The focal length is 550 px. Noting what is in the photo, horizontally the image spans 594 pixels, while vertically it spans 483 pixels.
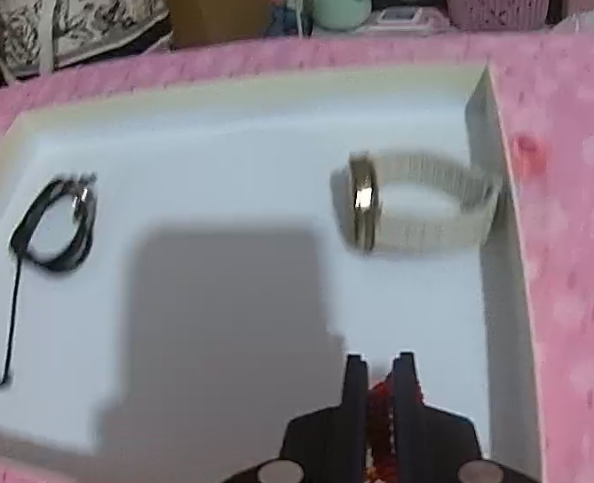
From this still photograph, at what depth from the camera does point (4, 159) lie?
0.354 m

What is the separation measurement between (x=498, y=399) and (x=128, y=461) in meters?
0.165

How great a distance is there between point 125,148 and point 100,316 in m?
0.131

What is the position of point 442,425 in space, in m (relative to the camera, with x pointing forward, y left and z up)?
(0.088, -0.024, -0.032)

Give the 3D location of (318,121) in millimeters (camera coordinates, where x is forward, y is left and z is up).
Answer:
(333, -12, 74)

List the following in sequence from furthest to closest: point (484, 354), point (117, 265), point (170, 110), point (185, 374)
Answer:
point (170, 110) > point (117, 265) > point (185, 374) > point (484, 354)

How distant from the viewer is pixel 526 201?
26.1 centimetres

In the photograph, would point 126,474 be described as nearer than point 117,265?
Yes

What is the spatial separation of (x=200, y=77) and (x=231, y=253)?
16.6 centimetres

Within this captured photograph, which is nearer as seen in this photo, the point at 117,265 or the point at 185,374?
the point at 185,374

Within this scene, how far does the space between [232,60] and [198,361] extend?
0.772ft

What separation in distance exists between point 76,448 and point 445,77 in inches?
11.10

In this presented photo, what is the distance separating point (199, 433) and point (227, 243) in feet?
0.339

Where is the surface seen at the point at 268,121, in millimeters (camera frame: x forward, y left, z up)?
(341, 19, 76)

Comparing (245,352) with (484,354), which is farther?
(245,352)

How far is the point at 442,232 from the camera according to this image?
23.4 cm

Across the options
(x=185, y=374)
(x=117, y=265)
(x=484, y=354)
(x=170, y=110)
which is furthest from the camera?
(x=170, y=110)

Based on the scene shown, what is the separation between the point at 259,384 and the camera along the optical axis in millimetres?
238

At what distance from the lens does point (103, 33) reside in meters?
0.663

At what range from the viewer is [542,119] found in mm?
291

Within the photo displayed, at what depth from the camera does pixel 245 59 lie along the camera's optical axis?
1.275ft

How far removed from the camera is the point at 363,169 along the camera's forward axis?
244mm

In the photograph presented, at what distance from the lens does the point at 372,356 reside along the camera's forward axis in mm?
233
